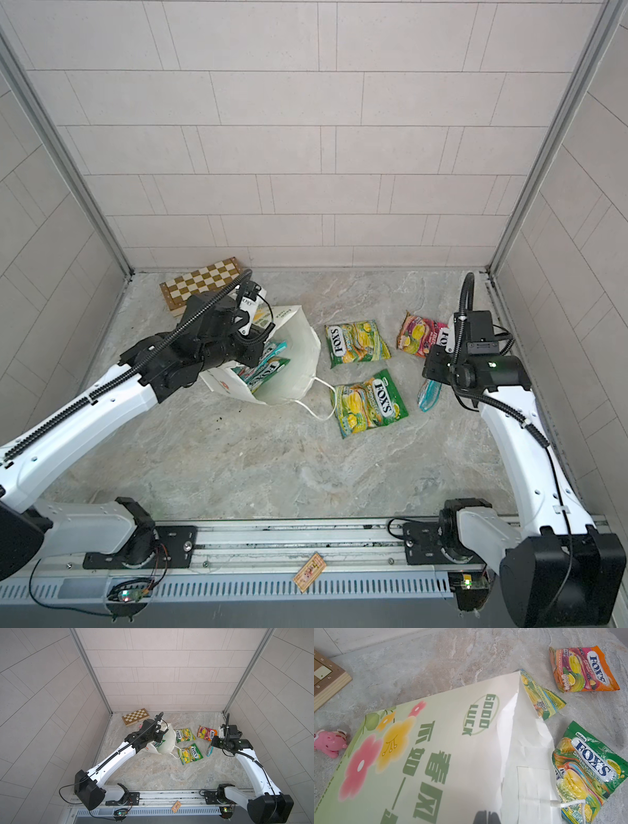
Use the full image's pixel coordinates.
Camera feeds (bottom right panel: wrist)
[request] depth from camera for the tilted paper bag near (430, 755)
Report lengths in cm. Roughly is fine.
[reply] I'd say 15 cm.
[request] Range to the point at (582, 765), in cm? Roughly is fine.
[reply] Maybe 33 cm.
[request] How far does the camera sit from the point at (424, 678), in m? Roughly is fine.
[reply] 0.43 m or so.
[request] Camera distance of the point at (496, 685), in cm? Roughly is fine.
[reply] Looks like 14 cm.
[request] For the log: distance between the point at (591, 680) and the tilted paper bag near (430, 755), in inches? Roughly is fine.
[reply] About 17 in.
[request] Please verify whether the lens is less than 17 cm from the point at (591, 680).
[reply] no
